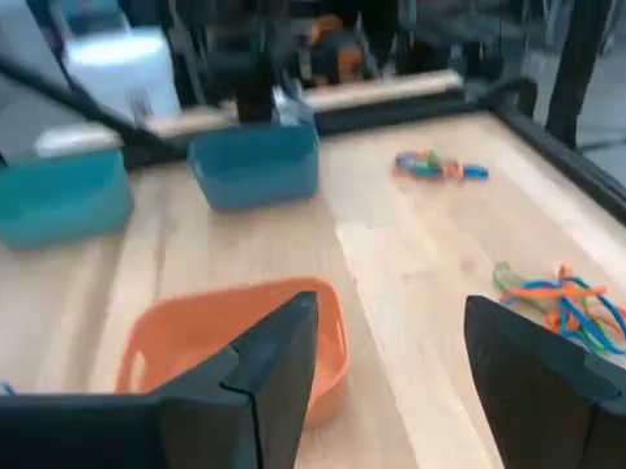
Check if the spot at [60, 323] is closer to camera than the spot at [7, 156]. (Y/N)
Y.
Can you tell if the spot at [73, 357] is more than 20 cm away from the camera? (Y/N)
Y.
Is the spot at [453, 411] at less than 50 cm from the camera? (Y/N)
Y.
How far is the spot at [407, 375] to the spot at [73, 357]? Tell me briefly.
distance from the spot at [407, 375] to the spot at [73, 357] is roughly 29 cm
